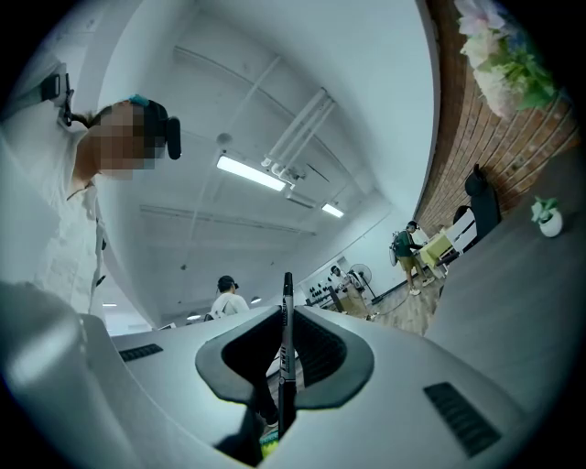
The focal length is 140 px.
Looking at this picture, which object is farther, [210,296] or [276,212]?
[210,296]

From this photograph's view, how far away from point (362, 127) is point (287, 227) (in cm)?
342.5

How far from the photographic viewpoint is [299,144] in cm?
181.8

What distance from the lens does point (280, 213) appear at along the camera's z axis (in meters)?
3.85

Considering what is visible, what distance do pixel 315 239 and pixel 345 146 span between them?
3813 mm

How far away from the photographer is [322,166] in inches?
108.05

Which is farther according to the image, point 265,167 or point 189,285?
point 189,285

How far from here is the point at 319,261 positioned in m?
5.52

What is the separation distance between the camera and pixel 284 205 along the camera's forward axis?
362.3 centimetres

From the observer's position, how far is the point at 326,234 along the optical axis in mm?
5386

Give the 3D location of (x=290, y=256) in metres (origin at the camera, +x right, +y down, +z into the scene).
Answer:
(0.113, 0.783, 6.225)

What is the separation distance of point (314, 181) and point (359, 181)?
1620mm

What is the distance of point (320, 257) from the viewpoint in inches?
216.54

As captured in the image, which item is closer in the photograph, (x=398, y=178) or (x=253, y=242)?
(x=398, y=178)

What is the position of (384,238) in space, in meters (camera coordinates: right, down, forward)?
(3.104, -0.007, 3.947)

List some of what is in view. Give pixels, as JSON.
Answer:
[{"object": "black pen", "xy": [286, 340]}]

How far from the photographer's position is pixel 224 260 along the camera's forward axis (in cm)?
418.9

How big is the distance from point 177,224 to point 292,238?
3.78 m
